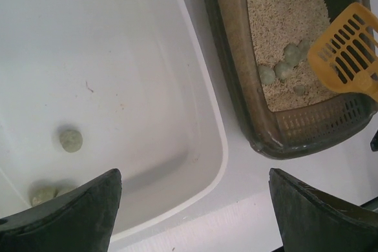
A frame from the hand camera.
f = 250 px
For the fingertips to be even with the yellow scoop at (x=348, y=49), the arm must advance 24.3 cm.
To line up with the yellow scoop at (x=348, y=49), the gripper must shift right.
